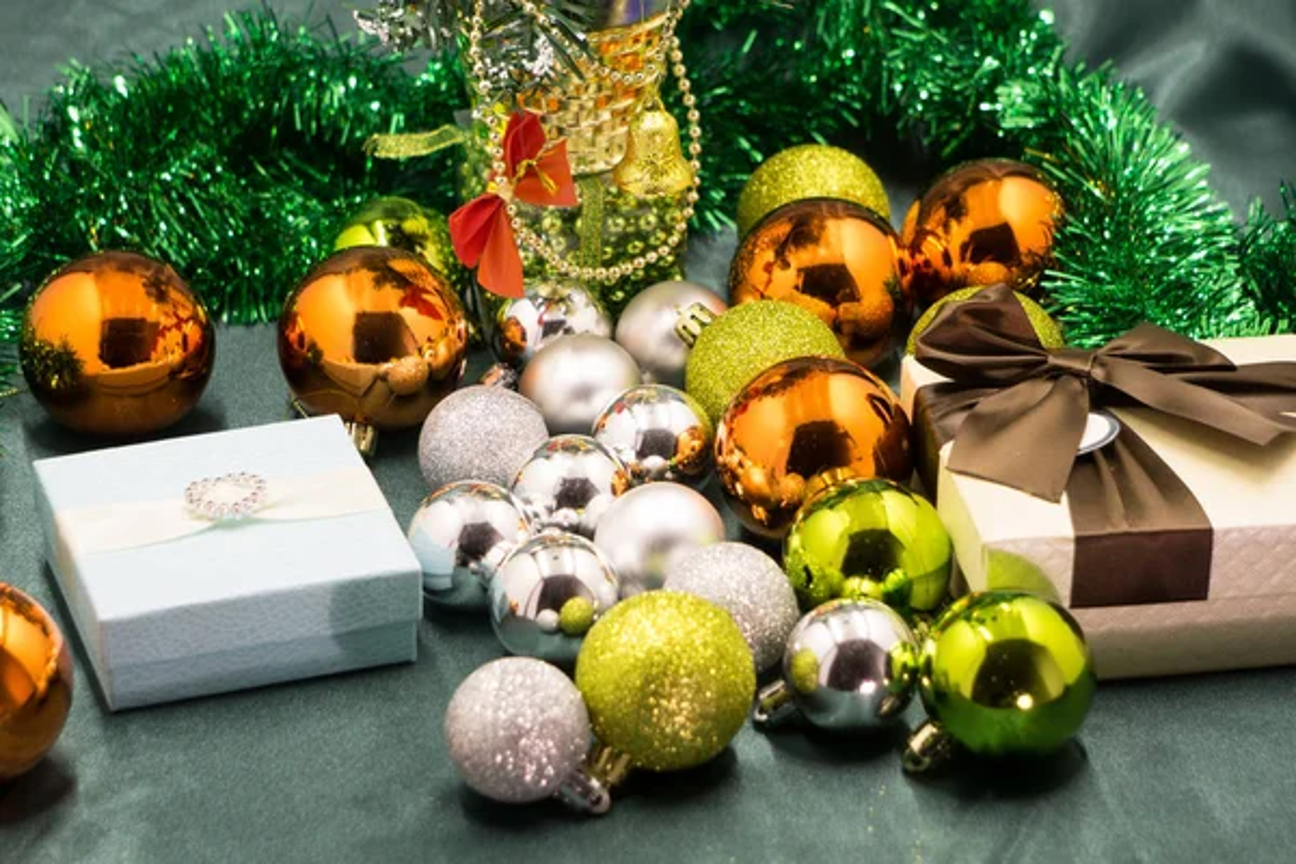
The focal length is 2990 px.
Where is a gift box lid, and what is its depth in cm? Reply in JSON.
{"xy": [225, 560], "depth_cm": 86.8}
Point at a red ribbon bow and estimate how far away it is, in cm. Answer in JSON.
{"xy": [519, 184], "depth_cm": 100.0}
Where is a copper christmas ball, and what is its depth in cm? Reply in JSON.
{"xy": [117, 346], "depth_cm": 96.6}
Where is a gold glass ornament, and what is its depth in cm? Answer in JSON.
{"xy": [372, 338], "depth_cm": 97.0}
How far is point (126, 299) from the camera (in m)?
0.97
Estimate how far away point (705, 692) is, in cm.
81.1
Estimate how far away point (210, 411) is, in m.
1.02
